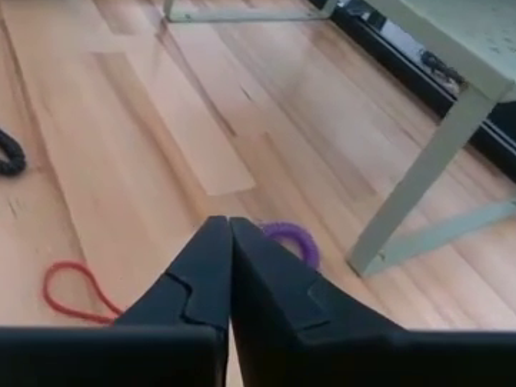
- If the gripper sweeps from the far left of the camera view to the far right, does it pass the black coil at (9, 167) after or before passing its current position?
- Before
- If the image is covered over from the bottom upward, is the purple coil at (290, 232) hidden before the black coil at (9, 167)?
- Yes
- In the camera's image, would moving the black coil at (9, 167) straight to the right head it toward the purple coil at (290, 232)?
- Yes
